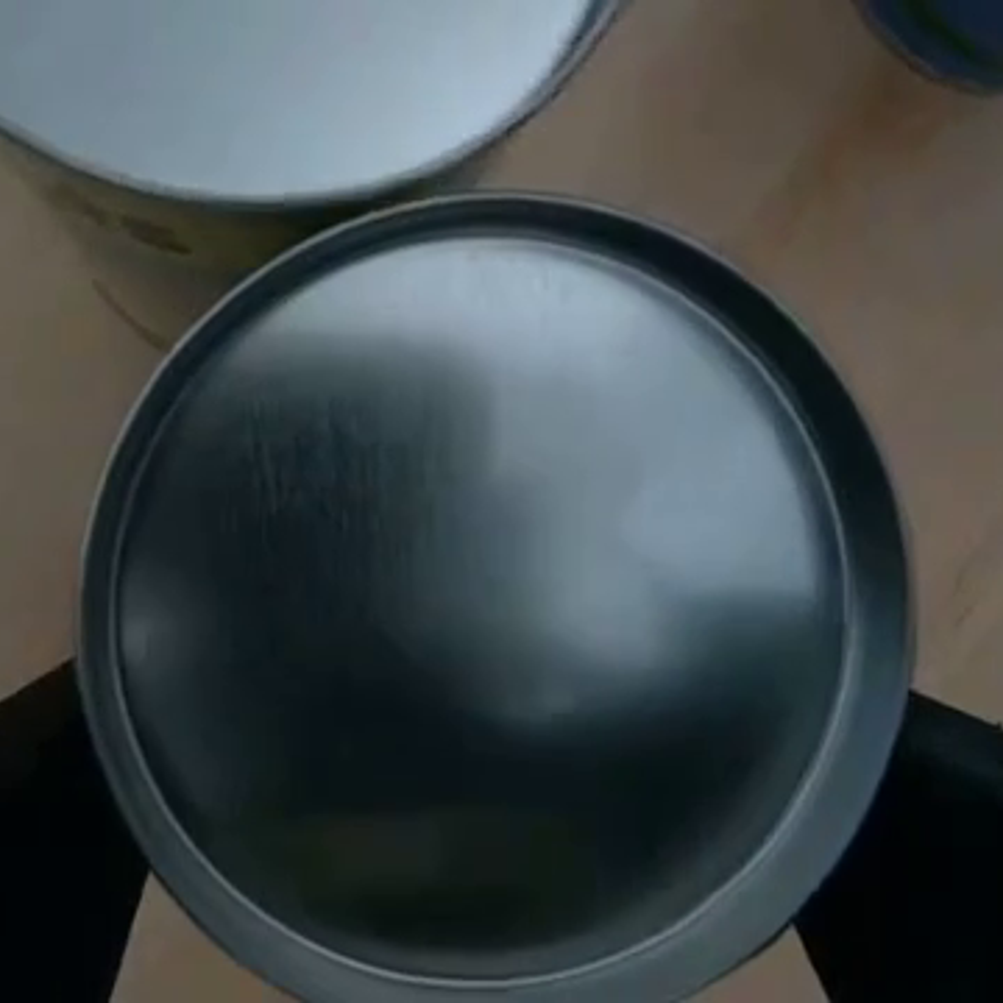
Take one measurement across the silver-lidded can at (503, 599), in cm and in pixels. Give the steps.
Real size ≈ 6.7 cm
Edges: (82, 599), (909, 599)
Size in the image = 909 − 82 = 827 px
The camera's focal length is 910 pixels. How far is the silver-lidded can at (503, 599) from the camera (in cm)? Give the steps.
Distance from the camera = focal length × real size / size in the image = 910 × 6.7 / 827 = 7.4 cm
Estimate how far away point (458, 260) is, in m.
0.07
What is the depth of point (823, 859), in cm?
7.0
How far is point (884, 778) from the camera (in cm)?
7.2
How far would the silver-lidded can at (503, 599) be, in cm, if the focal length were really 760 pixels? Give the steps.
Distance from the camera = focal length × real size / size in the image = 760 × 6.7 / 827 = 6.2 cm
